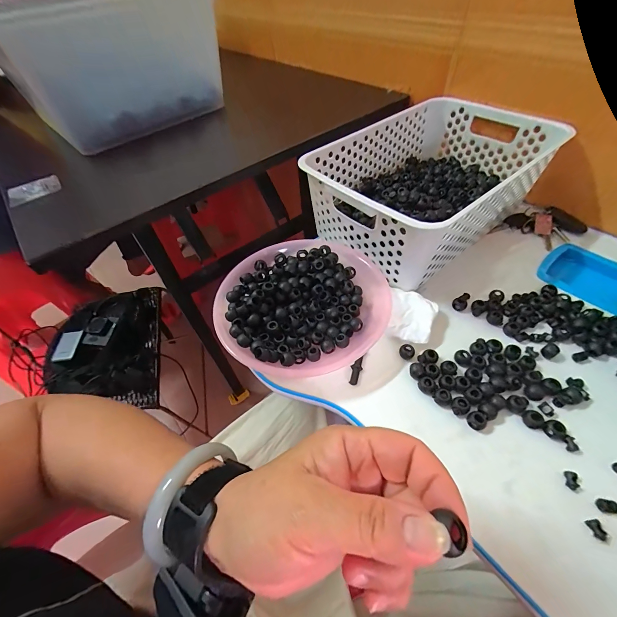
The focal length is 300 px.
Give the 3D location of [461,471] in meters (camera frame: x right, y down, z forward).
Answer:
(0.126, 0.134, 0.245)

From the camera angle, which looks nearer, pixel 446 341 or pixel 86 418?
pixel 86 418

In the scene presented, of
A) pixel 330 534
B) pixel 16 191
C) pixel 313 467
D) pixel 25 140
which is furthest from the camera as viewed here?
pixel 25 140

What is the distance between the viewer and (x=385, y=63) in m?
1.052

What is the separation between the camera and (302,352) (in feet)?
1.016

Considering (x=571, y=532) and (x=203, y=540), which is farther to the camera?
(x=571, y=532)

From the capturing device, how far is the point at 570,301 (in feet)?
1.088

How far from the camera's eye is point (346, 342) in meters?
0.320

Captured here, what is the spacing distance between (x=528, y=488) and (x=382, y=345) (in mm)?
162

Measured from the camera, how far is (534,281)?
0.366m

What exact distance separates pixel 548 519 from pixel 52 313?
1.465 meters

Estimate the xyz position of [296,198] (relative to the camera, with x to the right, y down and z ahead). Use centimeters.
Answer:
(-2.4, -22.5, 61.1)

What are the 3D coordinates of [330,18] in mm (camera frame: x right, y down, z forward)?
(60, -774, 793)

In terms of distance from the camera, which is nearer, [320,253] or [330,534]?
[330,534]

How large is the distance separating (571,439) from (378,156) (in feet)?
1.319

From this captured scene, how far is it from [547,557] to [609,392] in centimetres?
16.1

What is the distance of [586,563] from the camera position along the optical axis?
0.670ft

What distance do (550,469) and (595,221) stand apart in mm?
360

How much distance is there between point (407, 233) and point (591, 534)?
270mm

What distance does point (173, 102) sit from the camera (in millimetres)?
437

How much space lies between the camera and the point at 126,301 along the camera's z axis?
77.5 centimetres

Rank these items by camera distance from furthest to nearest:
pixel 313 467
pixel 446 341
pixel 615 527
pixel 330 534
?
pixel 446 341, pixel 615 527, pixel 313 467, pixel 330 534

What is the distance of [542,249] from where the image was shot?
0.394 meters
